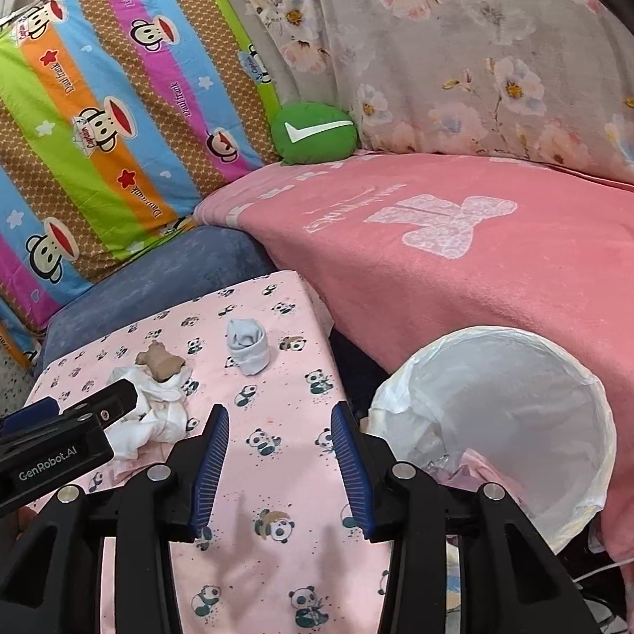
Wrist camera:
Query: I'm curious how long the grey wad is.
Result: 6.7 centimeters.
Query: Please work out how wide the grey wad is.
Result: 4.6 centimeters.
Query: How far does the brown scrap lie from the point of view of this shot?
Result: 39.0 centimeters.
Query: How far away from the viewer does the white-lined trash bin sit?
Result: 31.6 centimeters.
